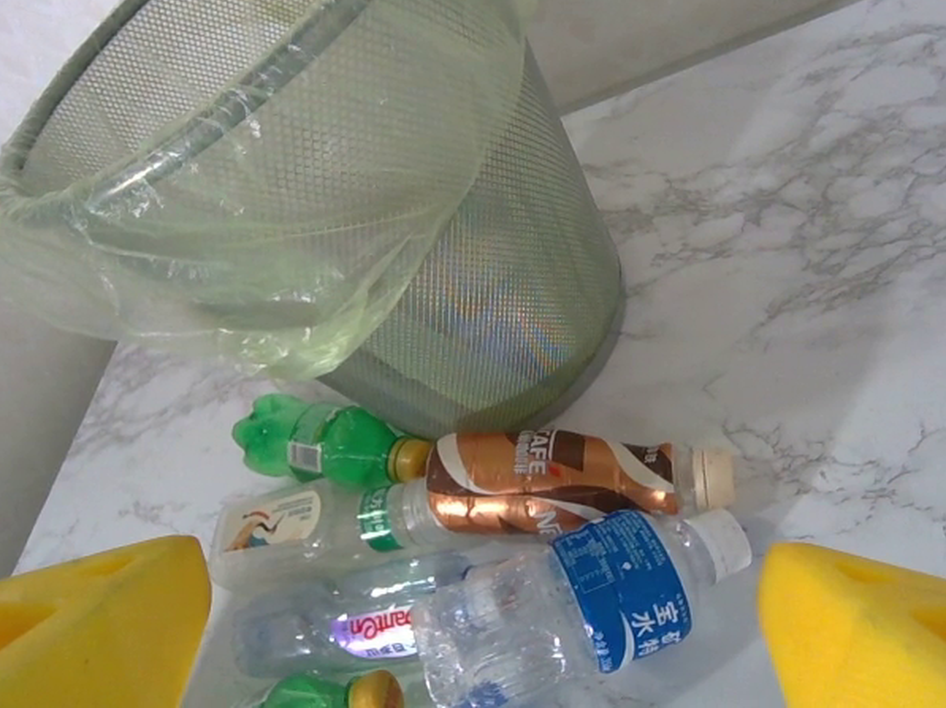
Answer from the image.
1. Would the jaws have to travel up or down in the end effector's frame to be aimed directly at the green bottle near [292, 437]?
For pointing at the green bottle near [292, 437], the required vertical shift in the tool frame is down.
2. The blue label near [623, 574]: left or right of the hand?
The side of the gripper that the blue label near [623, 574] is on is the right.
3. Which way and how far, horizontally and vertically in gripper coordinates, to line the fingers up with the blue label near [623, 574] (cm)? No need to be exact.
The in-plane displacement from the gripper axis to the blue label near [623, 574] amounts to 6 cm right and 14 cm down.
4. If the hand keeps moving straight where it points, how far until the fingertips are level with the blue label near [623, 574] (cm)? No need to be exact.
The approach depth from the fingertips to the blue label near [623, 574] is about 14 cm.
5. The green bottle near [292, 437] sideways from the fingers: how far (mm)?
Measured left/right from the fingertips, the green bottle near [292, 437] sits 134 mm left.
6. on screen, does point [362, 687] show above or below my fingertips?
Point [362, 687] appears below the fingertips in the picture.
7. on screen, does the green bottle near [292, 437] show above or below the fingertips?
In the shot, the green bottle near [292, 437] is above the fingertips.
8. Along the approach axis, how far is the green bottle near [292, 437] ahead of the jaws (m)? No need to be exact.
The forward distance from the fingertips along the gripper's axis to the green bottle near [292, 437] is 0.29 m.
